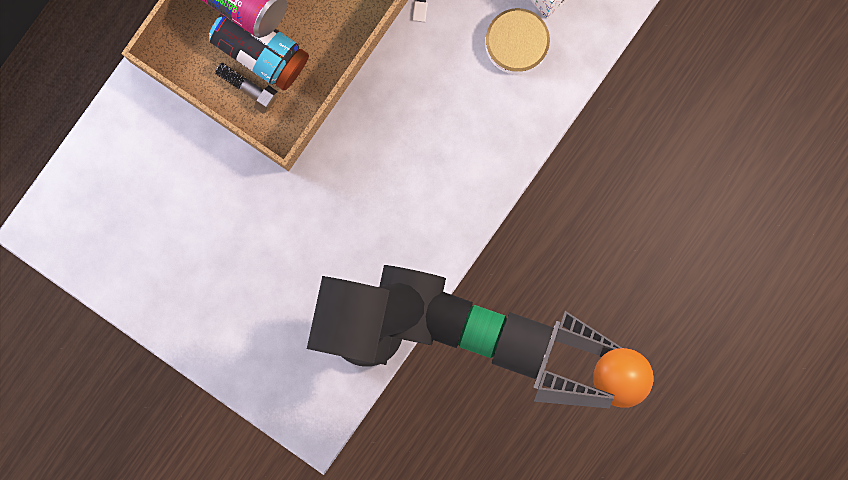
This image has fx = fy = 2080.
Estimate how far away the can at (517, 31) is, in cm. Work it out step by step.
Actual size ≈ 8.7 cm
Edges: (517, 8), (517, 73)
Size in the image = 73 − 8 = 65 px
Distance = focal length × actual size ÷ size in the image = 2080 × 8.7 ÷ 65 = 278.4 cm
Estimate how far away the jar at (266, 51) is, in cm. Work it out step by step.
Actual size ≈ 12.8 cm
Edges: (217, 19), (298, 73)
Size in the image = √((298 − 217)² + (73 − 19)²) = 97 px
Distance = focal length × actual size ÷ size in the image = 2080 × 12.8 ÷ 97 = 274.5 cm
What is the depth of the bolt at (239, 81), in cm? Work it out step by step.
Actual size ≈ 8.9 cm
Edges: (217, 67), (272, 103)
Size in the image = √((272 − 217)² + (103 − 67)²) = 66 px
Distance = focal length × actual size ÷ size in the image = 2080 × 8.9 ÷ 66 = 280.5 cm
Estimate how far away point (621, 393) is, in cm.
236.9
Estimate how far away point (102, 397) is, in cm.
357.7
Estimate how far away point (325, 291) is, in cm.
221.4
